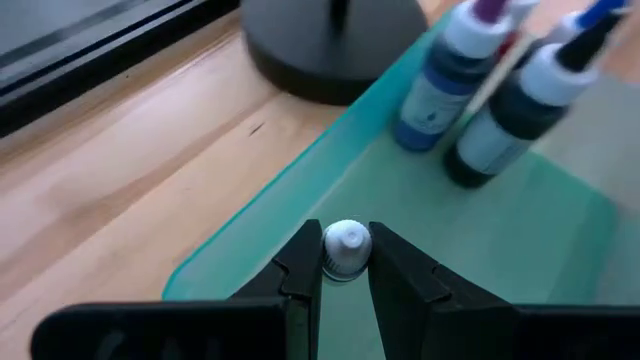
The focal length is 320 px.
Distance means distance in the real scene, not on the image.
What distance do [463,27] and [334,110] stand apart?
0.359 ft

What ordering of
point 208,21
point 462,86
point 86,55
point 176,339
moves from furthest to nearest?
point 208,21 > point 86,55 > point 462,86 > point 176,339

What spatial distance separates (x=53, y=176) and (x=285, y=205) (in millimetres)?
143

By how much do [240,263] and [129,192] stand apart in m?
0.084

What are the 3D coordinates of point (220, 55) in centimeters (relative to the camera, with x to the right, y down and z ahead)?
(-8.2, -10.3, 26.1)

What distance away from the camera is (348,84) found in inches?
9.08

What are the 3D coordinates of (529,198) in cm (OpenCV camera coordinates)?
(14.6, 1.1, 22.7)

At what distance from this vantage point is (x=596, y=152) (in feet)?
0.834

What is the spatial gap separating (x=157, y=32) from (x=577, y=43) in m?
0.266

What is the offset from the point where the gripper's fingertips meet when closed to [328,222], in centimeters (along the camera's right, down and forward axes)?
(-0.6, 0.5, 9.2)

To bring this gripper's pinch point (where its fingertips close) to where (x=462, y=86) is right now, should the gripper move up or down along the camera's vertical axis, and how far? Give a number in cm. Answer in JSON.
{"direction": "up", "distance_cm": 7.2}

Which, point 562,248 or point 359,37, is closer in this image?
point 562,248

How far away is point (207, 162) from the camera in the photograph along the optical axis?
213 mm

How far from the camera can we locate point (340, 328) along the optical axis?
17.3cm

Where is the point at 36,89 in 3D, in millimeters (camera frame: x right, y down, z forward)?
(-183, -60, 205)

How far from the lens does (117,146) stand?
21.1cm

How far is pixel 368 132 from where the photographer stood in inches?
9.09

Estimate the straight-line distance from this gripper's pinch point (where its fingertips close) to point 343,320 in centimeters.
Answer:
8.6

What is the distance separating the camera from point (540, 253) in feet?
0.681

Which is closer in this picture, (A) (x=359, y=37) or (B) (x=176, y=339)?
(B) (x=176, y=339)

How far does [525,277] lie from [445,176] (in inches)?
3.13

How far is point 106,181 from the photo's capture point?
0.653 ft

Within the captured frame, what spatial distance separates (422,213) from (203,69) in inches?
7.72

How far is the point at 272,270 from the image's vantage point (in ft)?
0.236

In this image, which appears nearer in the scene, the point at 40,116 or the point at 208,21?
the point at 40,116

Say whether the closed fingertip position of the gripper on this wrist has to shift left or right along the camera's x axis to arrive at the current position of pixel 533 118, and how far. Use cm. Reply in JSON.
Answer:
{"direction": "right", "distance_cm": 9.6}

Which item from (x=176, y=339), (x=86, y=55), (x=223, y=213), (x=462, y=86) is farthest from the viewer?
(x=86, y=55)
